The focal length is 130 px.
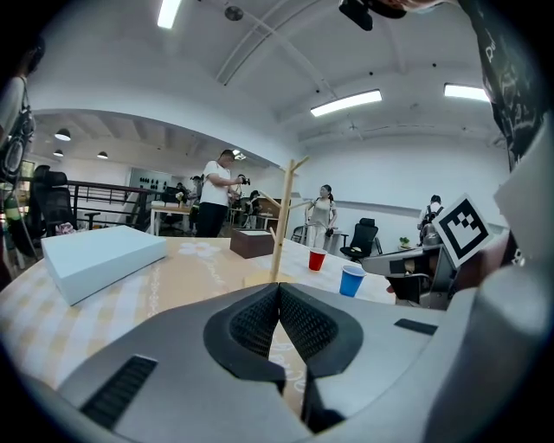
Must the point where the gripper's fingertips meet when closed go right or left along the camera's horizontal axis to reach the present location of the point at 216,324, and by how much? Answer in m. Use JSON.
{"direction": "left", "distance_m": 0.037}

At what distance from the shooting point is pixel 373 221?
2.635m

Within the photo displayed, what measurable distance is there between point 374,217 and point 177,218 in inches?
192.41

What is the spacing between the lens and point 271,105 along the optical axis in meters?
2.727

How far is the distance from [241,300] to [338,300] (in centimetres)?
6.1

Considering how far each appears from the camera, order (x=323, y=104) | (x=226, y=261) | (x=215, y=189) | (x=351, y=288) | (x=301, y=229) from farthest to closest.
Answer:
(x=301, y=229) > (x=323, y=104) > (x=215, y=189) > (x=226, y=261) > (x=351, y=288)

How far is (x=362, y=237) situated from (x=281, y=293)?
10.922 feet

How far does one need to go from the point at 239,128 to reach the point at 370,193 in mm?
3391

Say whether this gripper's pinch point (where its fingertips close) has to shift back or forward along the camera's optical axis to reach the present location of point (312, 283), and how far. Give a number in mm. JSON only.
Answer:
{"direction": "forward", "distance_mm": 284}

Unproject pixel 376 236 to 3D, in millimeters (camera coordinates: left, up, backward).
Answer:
(-2371, -391, -2652)

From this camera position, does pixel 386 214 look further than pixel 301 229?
No

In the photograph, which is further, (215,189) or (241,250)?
(215,189)

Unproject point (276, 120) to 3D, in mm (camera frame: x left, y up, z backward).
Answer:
(5, 2717, -3070)

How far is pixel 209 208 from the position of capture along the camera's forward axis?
5.377 ft

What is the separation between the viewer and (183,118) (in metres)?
1.724

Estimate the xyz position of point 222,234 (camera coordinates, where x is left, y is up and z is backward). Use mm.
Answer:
(1698, -459, -3883)

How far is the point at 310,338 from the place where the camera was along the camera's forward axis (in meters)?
0.065

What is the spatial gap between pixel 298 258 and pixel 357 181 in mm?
3269

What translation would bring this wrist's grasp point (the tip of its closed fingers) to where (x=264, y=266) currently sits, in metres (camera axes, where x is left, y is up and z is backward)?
(0.054, -0.119, -0.365)

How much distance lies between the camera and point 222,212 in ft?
5.835

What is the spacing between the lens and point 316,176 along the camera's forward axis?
12.318 feet

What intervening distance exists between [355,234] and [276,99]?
12.477ft

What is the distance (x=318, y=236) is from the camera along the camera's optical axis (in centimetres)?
238.3

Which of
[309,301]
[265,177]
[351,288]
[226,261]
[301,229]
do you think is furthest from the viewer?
[265,177]

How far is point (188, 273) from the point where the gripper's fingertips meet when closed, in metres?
0.343

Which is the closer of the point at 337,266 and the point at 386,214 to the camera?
the point at 337,266

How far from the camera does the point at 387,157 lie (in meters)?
2.438
